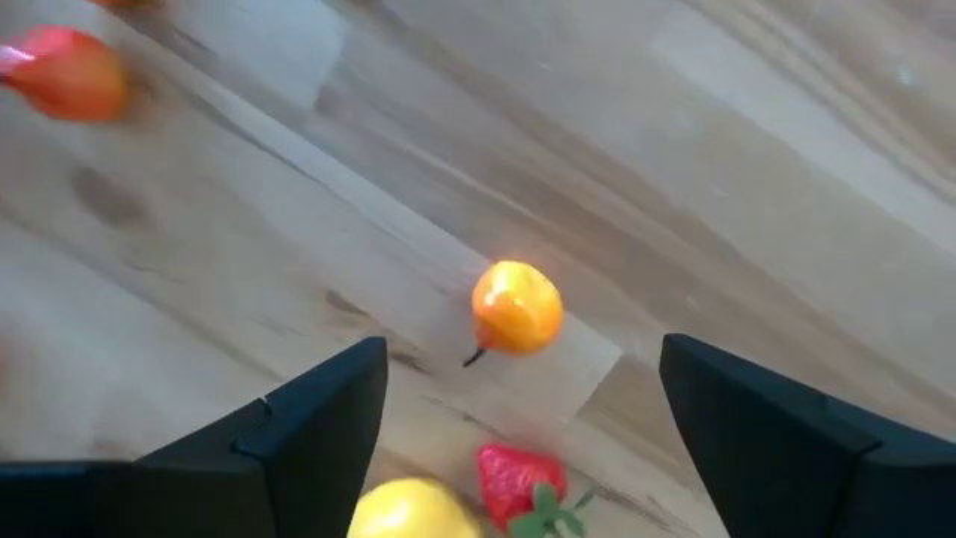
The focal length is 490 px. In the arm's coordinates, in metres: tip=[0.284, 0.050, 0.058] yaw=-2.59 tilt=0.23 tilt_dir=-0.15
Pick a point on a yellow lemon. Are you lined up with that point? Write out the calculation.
Yellow lemon: pixel (410, 508)
Going straight down, the gripper lands at: (549, 296)
Error right in the image ≈ -0.047 m
Error up in the image ≈ -0.078 m
Image right, in the arm's axes = (cos(yaw), sin(yaw)) = (cos(-2.59), sin(-2.59)) = (-0.852, -0.524)
Image up, in the arm's axes = (-sin(yaw), cos(yaw)) = (0.524, -0.852)
Move = error right × image right + error up × image up = -0.047 × (-0.852, -0.524) + (-0.078) × (0.524, -0.852) = (-0.001, 0.091) m
New position = tip + move = (0.284, 0.050) + (-0.001, 0.091) = (0.283, 0.141) m
Length of the move = √((-0.001)² + 0.091²) = 0.091 m
Lined up (within 0.02 m)? 0.091 ≥ 0.02, so no
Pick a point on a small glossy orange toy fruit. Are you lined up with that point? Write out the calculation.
Small glossy orange toy fruit: pixel (516, 298)
Going straight down, the gripper lands at: (549, 296)
Error right in the image ≈ -0.010 m
Error up in the image ≈ 0.000 m
Image right, in the arm's axes = (cos(yaw), sin(yaw)) = (cos(-2.59), sin(-2.59)) = (-0.852, -0.524)
Image up, in the arm's axes = (-sin(yaw), cos(yaw)) = (0.524, -0.852)
Move = error right × image right + error up × image up = -0.010 × (-0.852, -0.524) + 0.000 × (0.524, -0.852) = (0.009, 0.005) m
New position = tip + move = (0.284, 0.050) + (0.009, 0.005) = (0.293, 0.055) m
Length of the move = √(0.009² + 0.005²) = 0.010 m
Lined up (within 0.02 m)? 0.010 < 0.02, so yes
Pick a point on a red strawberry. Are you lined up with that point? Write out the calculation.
Red strawberry: pixel (523, 475)
Going straight down, the gripper lands at: (549, 296)
Error right in the image ≈ -0.007 m
Error up in the image ≈ -0.065 m
Image right, in the arm's axes = (cos(yaw), sin(yaw)) = (cos(-2.59), sin(-2.59)) = (-0.852, -0.524)
Image up, in the arm's axes = (-sin(yaw), cos(yaw)) = (0.524, -0.852)
Move = error right × image right + error up × image up = -0.007 × (-0.852, -0.524) + (-0.065) × (0.524, -0.852) = (-0.028, 0.059) m
New position = tip + move = (0.284, 0.050) + (-0.028, 0.059) = (0.256, 0.109) m
Length of the move = √((-0.028)² + 0.059²) = 0.065 m
Lined up (within 0.02 m)? 0.065 ≥ 0.02, so no
